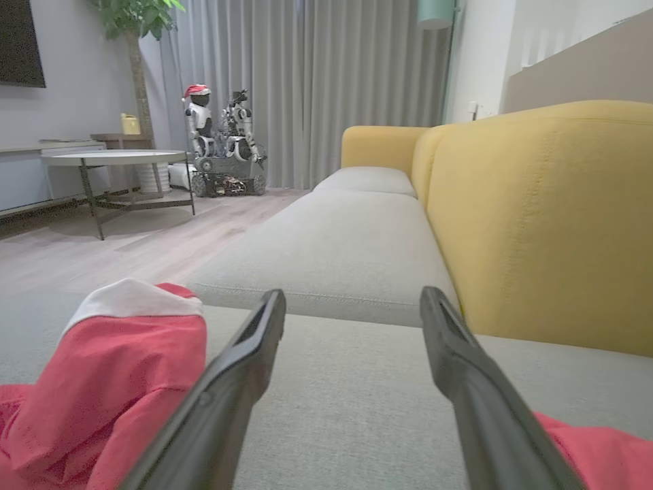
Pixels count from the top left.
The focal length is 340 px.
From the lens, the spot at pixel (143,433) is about 20.0 cm away.
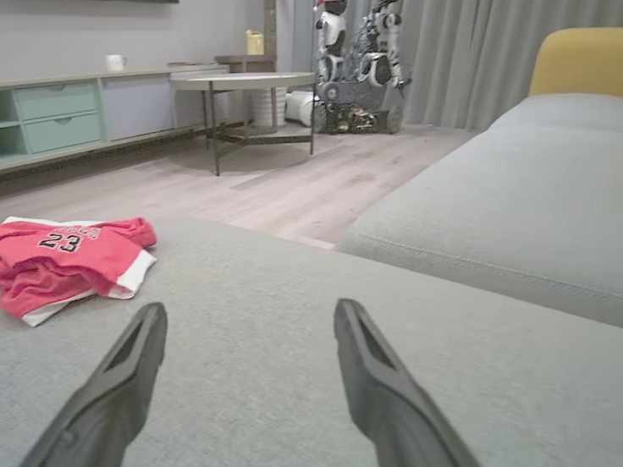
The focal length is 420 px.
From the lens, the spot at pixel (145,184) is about 204.6 cm away.
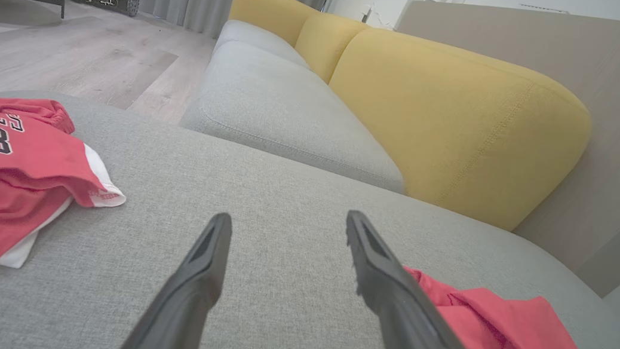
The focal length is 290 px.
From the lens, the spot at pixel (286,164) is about 45.4 cm away.
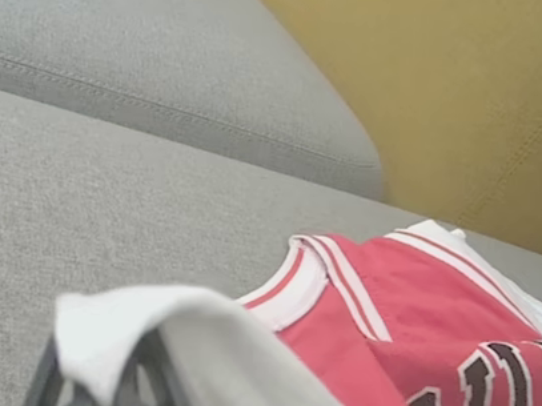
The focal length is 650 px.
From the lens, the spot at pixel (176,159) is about 39.8 cm away.
